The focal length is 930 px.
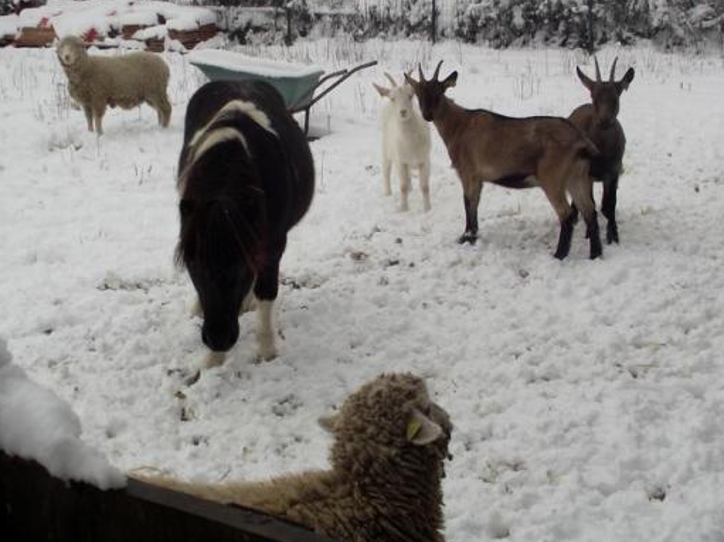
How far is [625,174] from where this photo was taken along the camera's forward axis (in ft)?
30.5

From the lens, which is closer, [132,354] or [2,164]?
[132,354]

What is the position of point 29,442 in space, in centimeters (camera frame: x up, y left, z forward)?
(-28, 55, 155)

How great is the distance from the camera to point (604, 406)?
16.2ft

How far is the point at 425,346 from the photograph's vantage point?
5951 mm

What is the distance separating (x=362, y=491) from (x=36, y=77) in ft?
42.8

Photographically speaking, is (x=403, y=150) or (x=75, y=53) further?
(x=75, y=53)

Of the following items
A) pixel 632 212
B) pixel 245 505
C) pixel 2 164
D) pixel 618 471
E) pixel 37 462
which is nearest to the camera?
pixel 37 462

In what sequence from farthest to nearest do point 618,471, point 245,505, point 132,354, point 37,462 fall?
point 132,354
point 618,471
point 245,505
point 37,462

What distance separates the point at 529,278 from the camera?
692 cm

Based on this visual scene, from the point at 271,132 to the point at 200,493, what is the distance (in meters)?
3.58

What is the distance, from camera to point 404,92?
27.3ft

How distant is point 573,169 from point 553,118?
0.48m

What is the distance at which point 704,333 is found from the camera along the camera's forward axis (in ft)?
18.8

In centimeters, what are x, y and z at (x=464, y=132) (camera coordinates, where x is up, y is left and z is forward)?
(118, -87, 782)

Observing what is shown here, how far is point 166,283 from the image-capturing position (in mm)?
6938

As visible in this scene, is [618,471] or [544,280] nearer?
[618,471]

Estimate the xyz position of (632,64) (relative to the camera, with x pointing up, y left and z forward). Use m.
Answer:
(3.23, -4.23, 14.34)

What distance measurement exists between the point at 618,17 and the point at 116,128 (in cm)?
979

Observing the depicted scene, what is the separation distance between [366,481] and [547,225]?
566cm

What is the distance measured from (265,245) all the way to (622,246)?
128 inches

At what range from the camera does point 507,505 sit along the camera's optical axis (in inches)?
164

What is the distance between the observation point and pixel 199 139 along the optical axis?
5.68 metres
